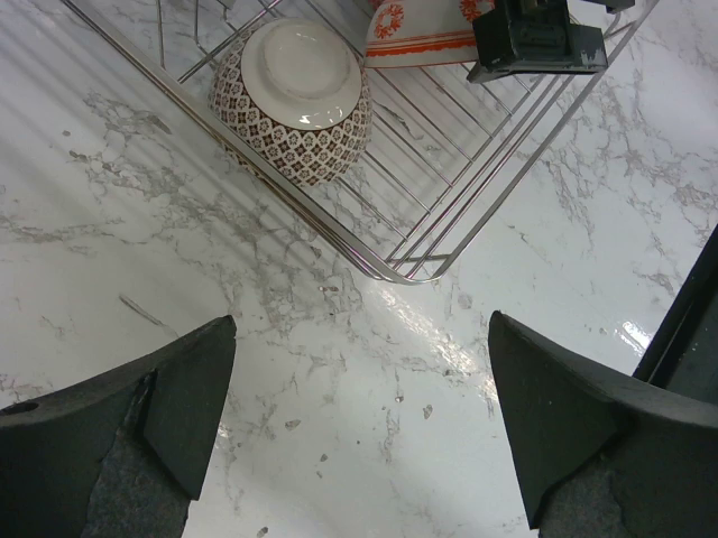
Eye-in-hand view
(1) which one closer to camera, the brown patterned bowl seen at (297, 101) or the table seen at (337, 359)?
Solution: The brown patterned bowl
(2) which one closer to camera, the point at (521, 242) or the point at (273, 457)?
Solution: The point at (273, 457)
(3) which one closer to camera, the point at (650, 471) or the point at (453, 479)?
Solution: The point at (650, 471)
(4) which one closer to camera, the point at (468, 54) or the point at (186, 296)?
Solution: The point at (468, 54)
(5) Estimate the camera's range to the point at (506, 247).
Solution: 37.8 cm
(6) Roughly how far is the point at (468, 54) from the brown patterned bowl seen at (297, 101) in the actual scene?
Solution: 10.0 cm
(7) Using depth, how far is the point at (453, 479) from the point at (273, 457)?
Solution: 14.0 cm
